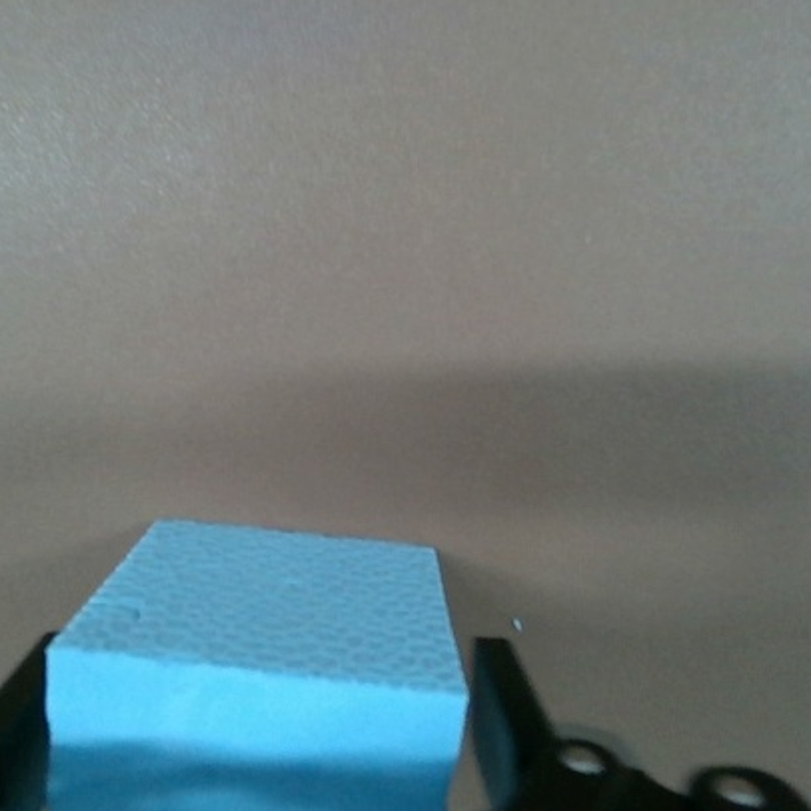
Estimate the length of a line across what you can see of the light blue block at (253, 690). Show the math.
Physical size ≈ 6.1 cm
Edge pixels: (46, 690), (464, 690)
Size in the image = 464 - 46 = 418 px
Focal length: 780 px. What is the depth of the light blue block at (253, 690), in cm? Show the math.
Distance = focal length · physical size / size in the image = 780 · 6.1 / 418 = 11.4 cm
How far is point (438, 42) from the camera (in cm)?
15.3
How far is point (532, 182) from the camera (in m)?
0.156
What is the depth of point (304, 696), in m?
0.110
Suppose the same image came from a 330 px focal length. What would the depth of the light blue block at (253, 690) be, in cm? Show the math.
Distance = focal length · physical size / size in the image = 330 · 6.1 / 418 = 4.8 cm
